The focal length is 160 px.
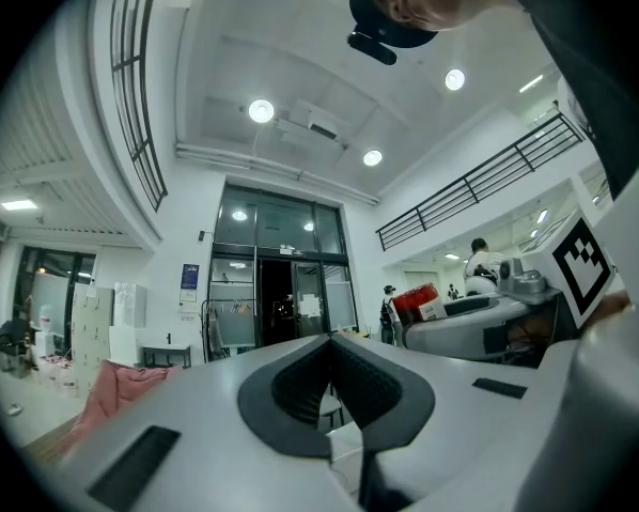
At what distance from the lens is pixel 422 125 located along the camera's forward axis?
3.51 metres

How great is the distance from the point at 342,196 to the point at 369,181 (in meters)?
1.41

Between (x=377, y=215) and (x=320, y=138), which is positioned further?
(x=377, y=215)

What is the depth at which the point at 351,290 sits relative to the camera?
4.61 metres

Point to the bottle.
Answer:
[419, 300]

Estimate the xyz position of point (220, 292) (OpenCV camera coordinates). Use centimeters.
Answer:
(-198.8, 72.4, 293.7)

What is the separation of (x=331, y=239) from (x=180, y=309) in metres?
4.19

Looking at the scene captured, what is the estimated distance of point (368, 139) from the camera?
4.20 m

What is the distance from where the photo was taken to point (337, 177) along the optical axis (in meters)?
5.32

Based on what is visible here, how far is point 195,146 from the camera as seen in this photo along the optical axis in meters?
2.81

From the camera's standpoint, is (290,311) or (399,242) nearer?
(290,311)

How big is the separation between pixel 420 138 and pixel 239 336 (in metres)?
7.16

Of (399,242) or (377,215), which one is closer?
(399,242)

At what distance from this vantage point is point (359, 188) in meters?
5.74

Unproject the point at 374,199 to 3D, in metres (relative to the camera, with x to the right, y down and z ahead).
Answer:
(2.010, -2.097, 5.561)

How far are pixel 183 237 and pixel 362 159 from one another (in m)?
5.49

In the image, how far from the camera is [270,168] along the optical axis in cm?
388.9

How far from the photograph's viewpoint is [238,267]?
10.830 feet
